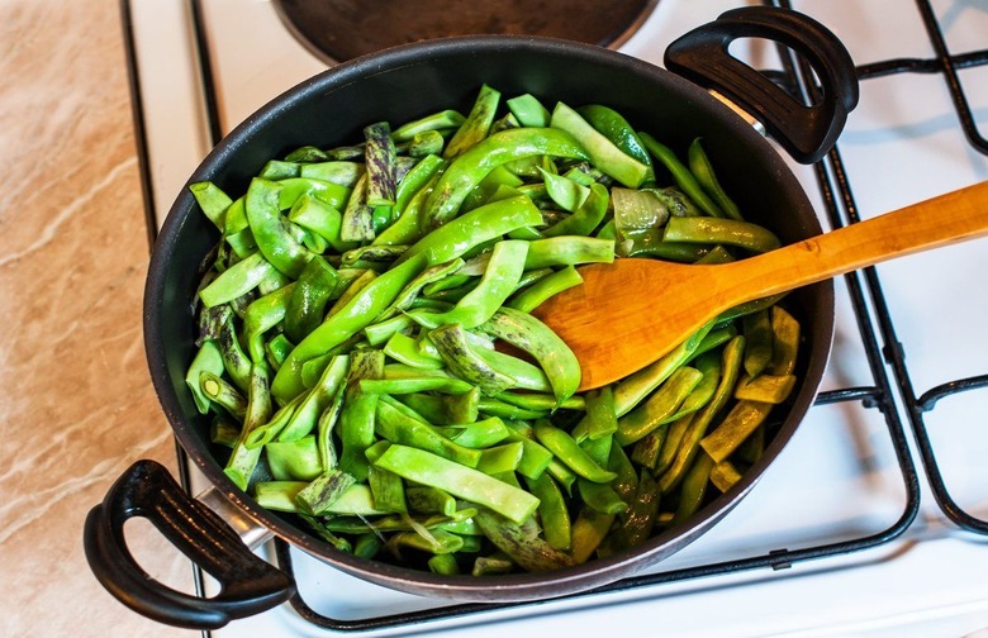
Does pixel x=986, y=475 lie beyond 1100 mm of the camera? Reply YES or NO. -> NO
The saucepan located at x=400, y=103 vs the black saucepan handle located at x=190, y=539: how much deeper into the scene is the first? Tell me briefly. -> It's 128 mm deeper.
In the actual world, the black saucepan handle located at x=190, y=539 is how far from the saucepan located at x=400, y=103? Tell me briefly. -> About 234 mm, straight-line.
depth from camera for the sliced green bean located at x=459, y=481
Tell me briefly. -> Looks like 574 mm.
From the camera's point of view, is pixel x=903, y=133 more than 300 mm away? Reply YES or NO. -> YES
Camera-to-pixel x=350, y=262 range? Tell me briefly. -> Around 628 mm.
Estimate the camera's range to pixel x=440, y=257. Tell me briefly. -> Depth: 611 mm.
